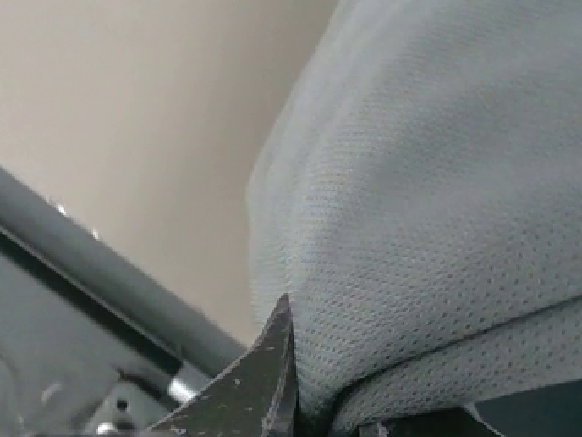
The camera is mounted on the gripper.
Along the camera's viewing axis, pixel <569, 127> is 0.106 metres out.
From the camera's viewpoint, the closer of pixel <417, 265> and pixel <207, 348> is pixel <417, 265>.
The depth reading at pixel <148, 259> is 0.349 metres.
